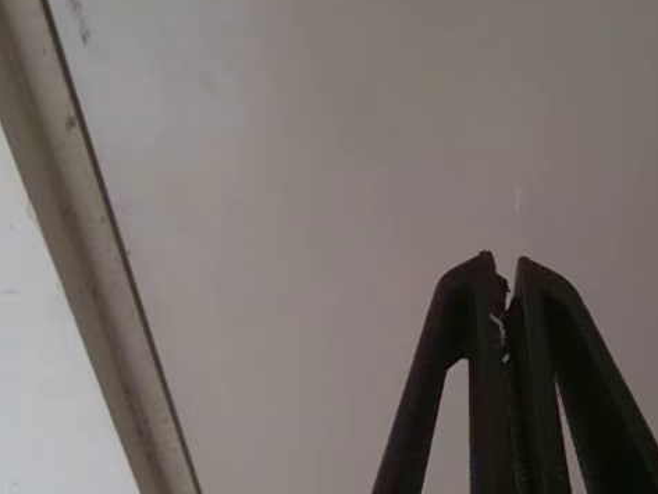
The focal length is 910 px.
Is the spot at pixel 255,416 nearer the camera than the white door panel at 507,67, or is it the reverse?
the white door panel at 507,67

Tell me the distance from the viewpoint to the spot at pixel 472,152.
54.6 centimeters

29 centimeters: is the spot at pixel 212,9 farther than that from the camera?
yes

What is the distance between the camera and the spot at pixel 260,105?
54.3 centimeters

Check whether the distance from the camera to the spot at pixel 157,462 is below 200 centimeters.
yes

